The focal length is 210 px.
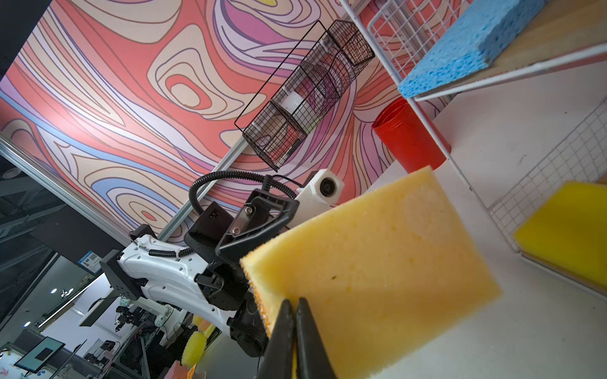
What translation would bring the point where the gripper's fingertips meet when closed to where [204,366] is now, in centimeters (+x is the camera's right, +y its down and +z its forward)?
(-28.0, 49.2, 59.7)

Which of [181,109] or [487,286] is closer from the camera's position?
[487,286]

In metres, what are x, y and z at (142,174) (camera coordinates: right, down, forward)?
(-0.458, -0.043, 0.653)

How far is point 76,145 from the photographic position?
62.1cm

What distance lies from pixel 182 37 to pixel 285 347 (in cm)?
74.1

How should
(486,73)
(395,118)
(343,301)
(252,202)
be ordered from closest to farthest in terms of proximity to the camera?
(343,301) < (486,73) < (252,202) < (395,118)

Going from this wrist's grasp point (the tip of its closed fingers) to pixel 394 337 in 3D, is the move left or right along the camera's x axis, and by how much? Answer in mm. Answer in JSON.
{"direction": "right", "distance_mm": 45}

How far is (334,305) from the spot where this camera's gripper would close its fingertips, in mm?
20

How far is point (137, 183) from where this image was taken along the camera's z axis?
0.658 m

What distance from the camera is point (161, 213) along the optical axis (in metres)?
0.684

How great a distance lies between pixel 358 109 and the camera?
0.675 metres

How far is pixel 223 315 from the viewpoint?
1.265 feet

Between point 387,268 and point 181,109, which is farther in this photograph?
point 181,109

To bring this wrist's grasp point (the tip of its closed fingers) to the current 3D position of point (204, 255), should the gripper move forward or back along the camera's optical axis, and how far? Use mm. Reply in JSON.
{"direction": "forward", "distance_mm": 166}

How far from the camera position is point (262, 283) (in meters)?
0.090

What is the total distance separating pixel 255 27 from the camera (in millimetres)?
597

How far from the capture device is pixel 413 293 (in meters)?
0.096

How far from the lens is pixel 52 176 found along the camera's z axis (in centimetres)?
63.1

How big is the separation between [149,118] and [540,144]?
86.8 centimetres

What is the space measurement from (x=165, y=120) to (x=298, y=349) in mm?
711

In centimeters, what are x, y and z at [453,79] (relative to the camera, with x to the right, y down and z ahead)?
(11.3, -7.2, 14.8)

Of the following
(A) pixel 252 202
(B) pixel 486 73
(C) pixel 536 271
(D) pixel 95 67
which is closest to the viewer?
(B) pixel 486 73

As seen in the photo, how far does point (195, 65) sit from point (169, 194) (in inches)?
14.56

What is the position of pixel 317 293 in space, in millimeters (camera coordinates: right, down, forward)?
(11, 42, 90)

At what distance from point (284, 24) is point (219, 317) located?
69.9cm

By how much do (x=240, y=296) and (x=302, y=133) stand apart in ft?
1.240

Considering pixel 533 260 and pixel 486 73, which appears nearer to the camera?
pixel 486 73
